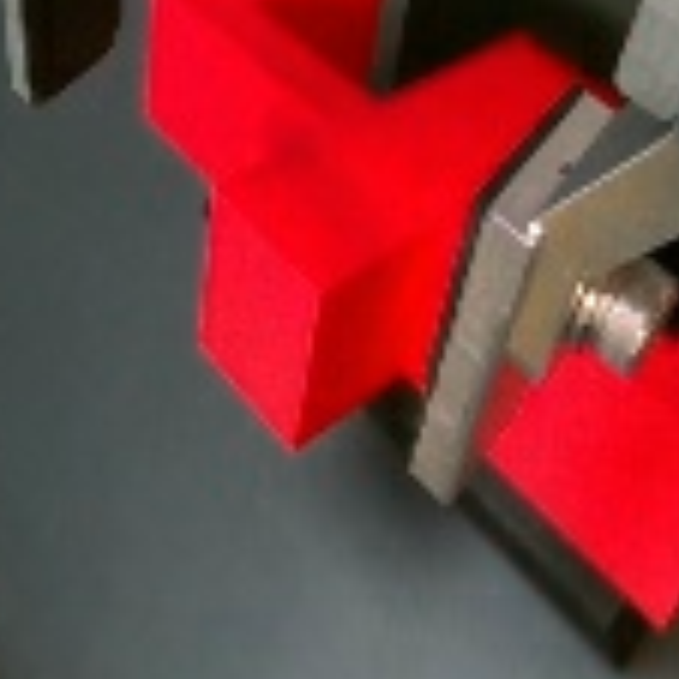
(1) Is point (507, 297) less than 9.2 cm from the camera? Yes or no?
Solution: no
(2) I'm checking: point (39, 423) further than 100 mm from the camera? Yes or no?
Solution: yes
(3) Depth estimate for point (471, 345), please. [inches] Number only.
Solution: 4.9
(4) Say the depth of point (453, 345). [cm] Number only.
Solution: 13.0
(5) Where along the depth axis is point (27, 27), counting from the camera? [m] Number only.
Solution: 0.159
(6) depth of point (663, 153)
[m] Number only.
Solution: 0.105
